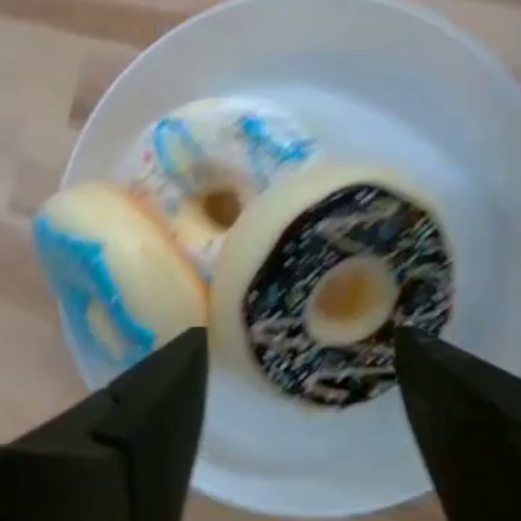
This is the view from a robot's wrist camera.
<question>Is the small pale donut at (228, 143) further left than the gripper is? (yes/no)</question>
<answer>Yes</answer>
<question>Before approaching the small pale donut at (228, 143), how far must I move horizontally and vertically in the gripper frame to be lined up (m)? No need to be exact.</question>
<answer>0.02 m to the left, then 0.04 m up</answer>
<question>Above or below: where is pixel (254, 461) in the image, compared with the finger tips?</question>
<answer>Below</answer>
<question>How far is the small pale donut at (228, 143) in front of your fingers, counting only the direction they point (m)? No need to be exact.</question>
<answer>0.08 m</answer>
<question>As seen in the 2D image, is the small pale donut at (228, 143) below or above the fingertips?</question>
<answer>Above</answer>
